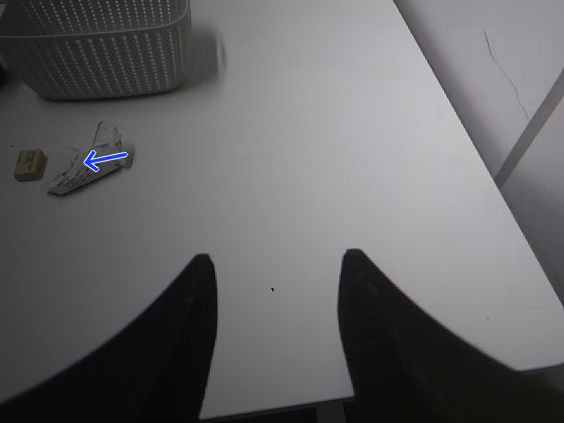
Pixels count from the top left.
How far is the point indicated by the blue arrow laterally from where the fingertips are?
7.0 in left.

